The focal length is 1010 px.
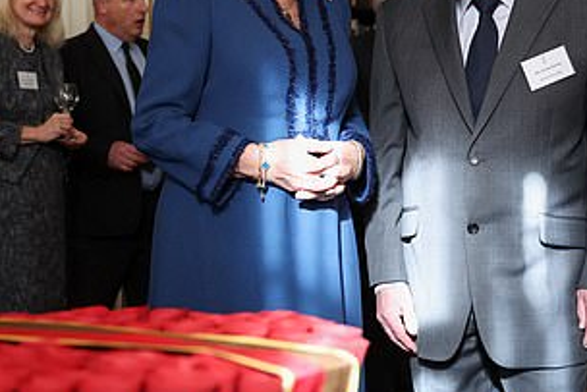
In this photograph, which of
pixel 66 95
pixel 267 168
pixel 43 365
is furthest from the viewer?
pixel 66 95

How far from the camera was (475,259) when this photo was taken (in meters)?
1.88

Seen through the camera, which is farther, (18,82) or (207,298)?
(18,82)

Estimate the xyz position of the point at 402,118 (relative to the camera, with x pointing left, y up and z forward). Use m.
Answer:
(-0.22, 0.15, 2.02)

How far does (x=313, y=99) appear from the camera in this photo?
1.96 m

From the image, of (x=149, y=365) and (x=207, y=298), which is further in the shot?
(x=207, y=298)

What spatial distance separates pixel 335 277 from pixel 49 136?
6.11 feet

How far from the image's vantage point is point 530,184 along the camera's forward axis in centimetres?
186

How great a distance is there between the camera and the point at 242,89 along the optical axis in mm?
1924

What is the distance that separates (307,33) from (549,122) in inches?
19.7

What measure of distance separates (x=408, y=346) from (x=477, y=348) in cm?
13

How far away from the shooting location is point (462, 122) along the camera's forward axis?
75.0 inches

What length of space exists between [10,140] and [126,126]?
47 cm

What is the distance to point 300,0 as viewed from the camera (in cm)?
206

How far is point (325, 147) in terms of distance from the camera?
1838 mm

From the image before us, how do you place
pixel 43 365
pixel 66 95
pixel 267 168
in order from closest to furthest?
1. pixel 43 365
2. pixel 267 168
3. pixel 66 95

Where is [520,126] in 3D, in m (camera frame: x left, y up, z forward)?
(-0.41, 0.13, 1.86)

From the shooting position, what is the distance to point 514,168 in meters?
1.86

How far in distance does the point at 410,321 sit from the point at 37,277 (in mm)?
2033

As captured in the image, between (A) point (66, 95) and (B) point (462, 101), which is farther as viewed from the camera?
(A) point (66, 95)

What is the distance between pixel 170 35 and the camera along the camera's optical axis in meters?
1.91

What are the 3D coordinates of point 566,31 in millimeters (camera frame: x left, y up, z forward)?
(-504, 303, 1877)

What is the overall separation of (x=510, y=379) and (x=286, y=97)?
676 mm
